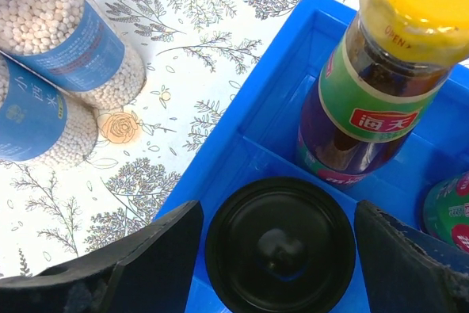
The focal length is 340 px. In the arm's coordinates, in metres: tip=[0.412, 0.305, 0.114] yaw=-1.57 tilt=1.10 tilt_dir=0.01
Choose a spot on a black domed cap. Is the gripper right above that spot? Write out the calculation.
Black domed cap: pixel (280, 236)
Where the gripper would land: (276, 207)
Offset right in the picture ≈ 0.003 m
Offset up in the picture ≈ -0.014 m
Picture right, in the arm's axes = (cos(yaw), sin(yaw)) = (cos(-1.57), sin(-1.57)) = (0.001, -1.000)
Picture up, in the arm's axes = (-sin(yaw), cos(yaw)) = (1.000, 0.001)
Move = offset right × picture right + offset up × picture up = 0.003 × (0.001, -1.000) + (-0.014) × (1.000, 0.001) = (-0.014, -0.003) m
Goal = tip + move = (0.412, 0.305) + (-0.014, -0.003) = (0.398, 0.302) m
Length of the move = √((-0.014)² + (-0.003)²) = 0.014 m
Lined up (within 0.02 m)? 0.014 < 0.02, so yes
